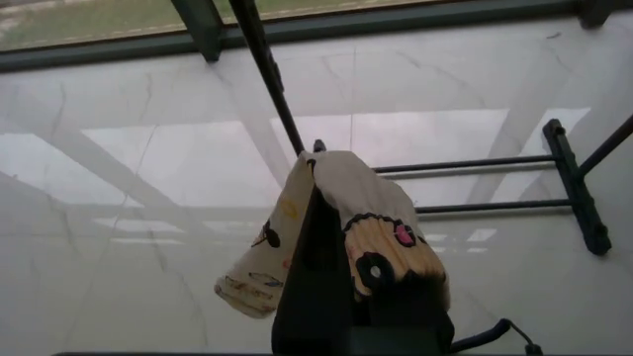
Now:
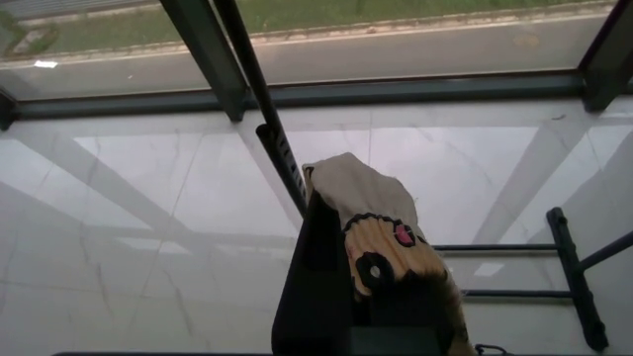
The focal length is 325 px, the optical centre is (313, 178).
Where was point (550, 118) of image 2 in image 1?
[544, 37]
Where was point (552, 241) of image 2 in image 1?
[549, 152]
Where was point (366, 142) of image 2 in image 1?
[350, 73]
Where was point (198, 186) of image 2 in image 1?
[171, 123]
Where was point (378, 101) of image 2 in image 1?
[361, 33]
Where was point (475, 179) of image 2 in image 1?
[466, 99]
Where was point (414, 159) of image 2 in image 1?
[402, 84]
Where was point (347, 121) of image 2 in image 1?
[330, 54]
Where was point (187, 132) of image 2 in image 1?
[161, 74]
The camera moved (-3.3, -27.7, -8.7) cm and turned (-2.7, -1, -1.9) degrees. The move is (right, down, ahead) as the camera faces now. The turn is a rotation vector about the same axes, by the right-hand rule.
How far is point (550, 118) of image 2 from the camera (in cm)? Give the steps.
Match in image 1: (544, 37)
Lens distortion: small
Corrected for the turn = (544, 37) rotated by (2.7, 1, 1.9) degrees = (563, 25)
Disparity in y = 25 − 118 = -93 px
Pixels from centre = 25 − 178 = -153 px
Depth = (focal length × move down − pixels from centre × move ahead) / disparity = (325 × (-27.7) − (-153) × (-8.7)) / (-93) = (-9002.5 − 1331.1) / (-93) = -10333.6 / (-93) = 111.1 cm
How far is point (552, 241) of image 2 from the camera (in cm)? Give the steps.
Match in image 1: (549, 152)
Lens distortion: small
Corrected for the turn = (549, 152) rotated by (2.7, 1, 1.9) degrees = (560, 144)
Disparity in y = 144 − 241 = -97 px
Pixels from centre = 144 − 178 = -34 px
Depth = (focal length × move down − pixels from centre × move ahead) / disparity = (325 × (-27.7) − (-34) × (-8.7)) / (-97) = (-9002.5 − 295.8) / (-97) = -9298.3 / (-97) = 95.9 cm
